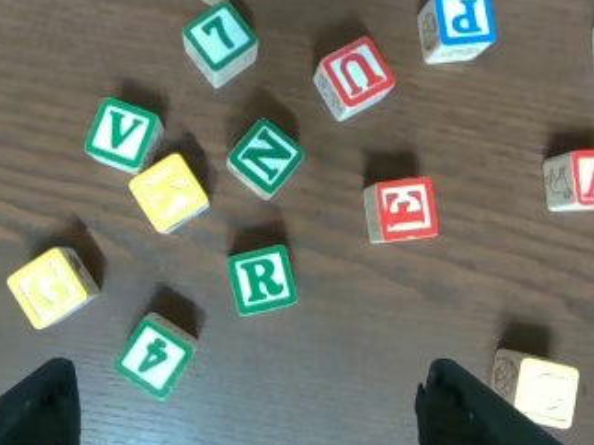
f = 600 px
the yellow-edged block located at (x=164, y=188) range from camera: 30.1 cm
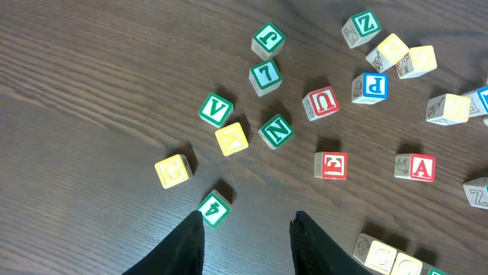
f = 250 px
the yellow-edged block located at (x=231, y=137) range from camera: 28.1 cm
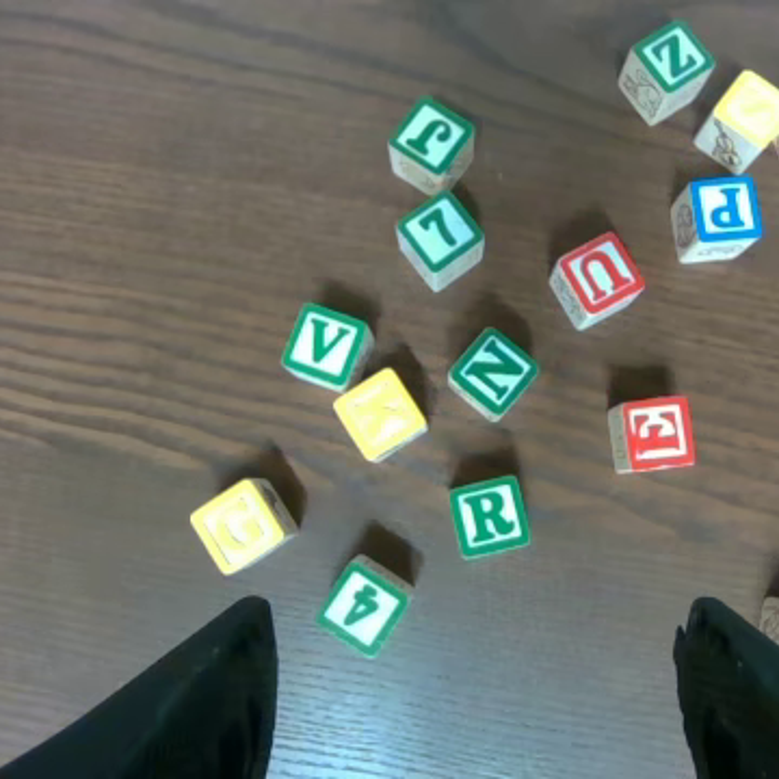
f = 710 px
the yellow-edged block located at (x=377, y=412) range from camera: 30.2 cm
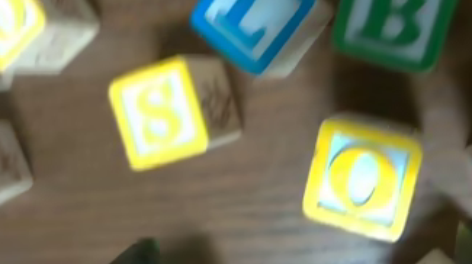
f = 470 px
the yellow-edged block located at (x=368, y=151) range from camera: 13.4 cm
